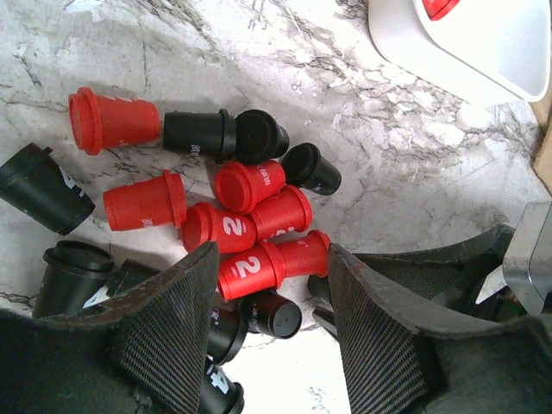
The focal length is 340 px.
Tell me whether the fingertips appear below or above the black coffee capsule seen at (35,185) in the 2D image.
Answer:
Below.
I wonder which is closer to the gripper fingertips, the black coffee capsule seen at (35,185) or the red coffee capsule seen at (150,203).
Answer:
The red coffee capsule.
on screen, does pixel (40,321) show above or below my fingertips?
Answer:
Below.
